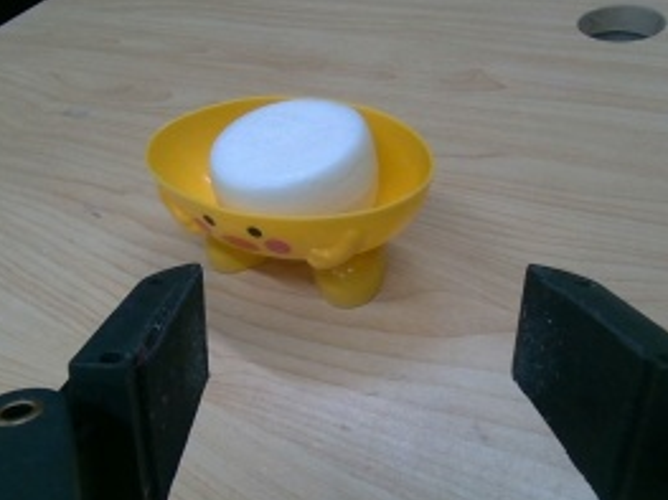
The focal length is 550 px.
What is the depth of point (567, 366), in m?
0.087
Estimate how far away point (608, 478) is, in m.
0.078
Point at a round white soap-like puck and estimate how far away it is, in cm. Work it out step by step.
Position in the image: (293, 158)
Edge pixels: (212, 157), (374, 157)
Apparent size = 374 - 212 = 162 px
Real size: about 6.2 cm
Depth = focal length * real size / apparent size = 550 * 6.2 / 162 = 21.0 cm
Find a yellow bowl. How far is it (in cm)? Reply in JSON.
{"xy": [331, 239], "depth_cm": 19.7}
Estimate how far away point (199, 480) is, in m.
0.194
